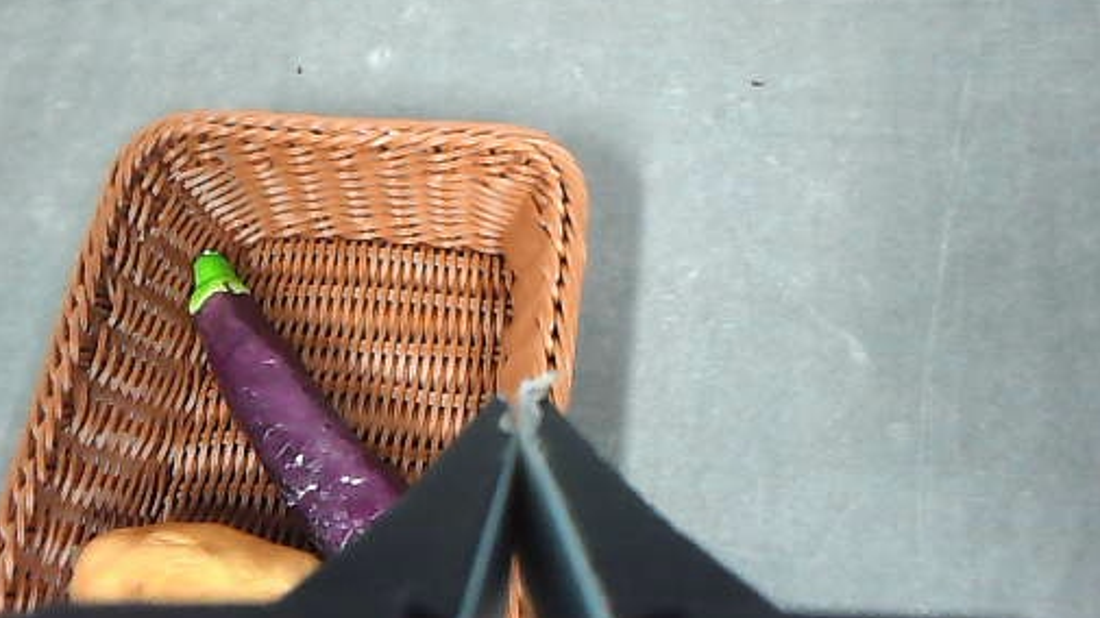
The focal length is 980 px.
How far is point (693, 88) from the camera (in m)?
0.466
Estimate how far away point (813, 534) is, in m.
0.380
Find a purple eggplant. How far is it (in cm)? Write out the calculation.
Pixel: (336, 486)
Edge pixels: (241, 425), (306, 374)
Apparent size = √((306 - 241)² + (425 - 374)²) = 83 px
True size ≈ 3.0 cm
Distance from the camera = focal length × true size / apparent size = 980 × 3.0 / 83 = 35.4 cm
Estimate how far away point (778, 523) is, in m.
0.382
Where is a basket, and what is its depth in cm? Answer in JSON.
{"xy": [414, 251], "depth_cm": 43.2}
